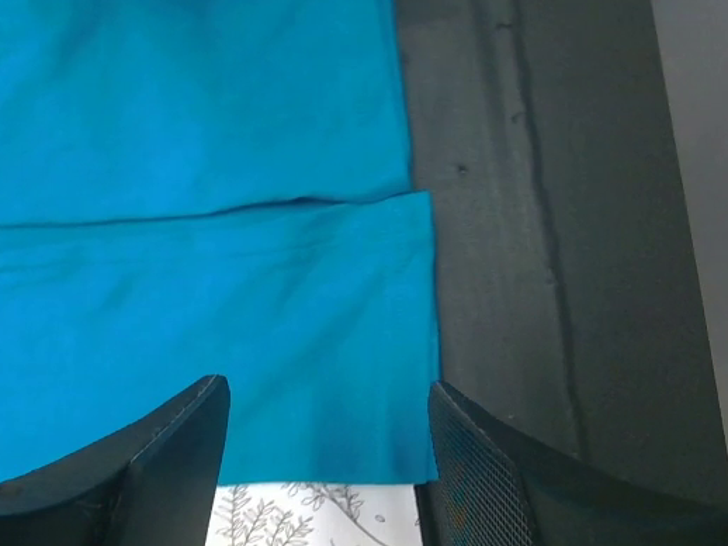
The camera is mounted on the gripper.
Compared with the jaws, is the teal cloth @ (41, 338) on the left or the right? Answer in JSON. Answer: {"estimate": "left"}
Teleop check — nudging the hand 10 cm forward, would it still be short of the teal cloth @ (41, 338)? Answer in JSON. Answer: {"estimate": false}
